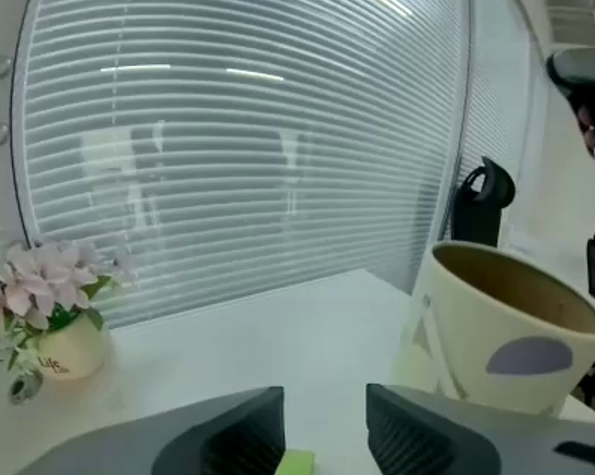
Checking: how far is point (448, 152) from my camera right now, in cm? 70.0 centimetres
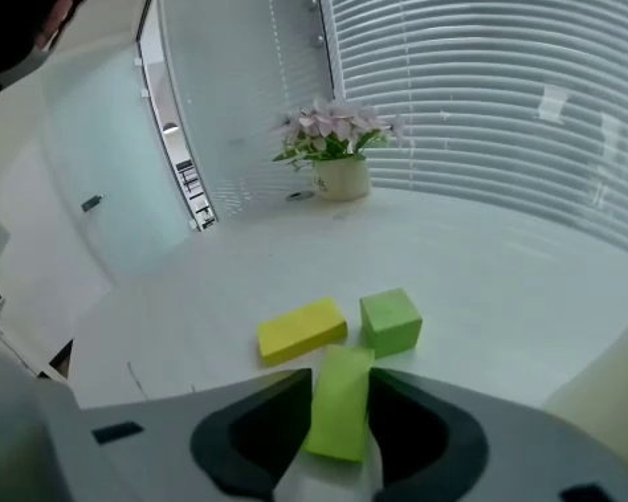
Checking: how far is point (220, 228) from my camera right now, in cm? 41.6 centimetres
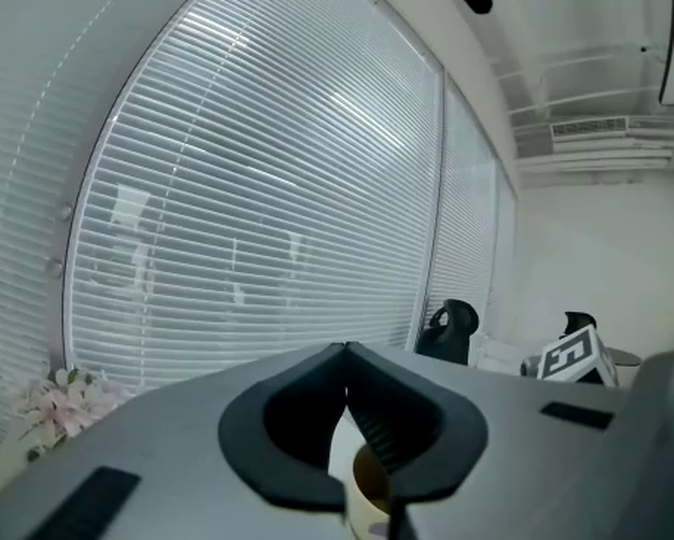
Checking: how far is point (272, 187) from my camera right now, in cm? 47.9 centimetres
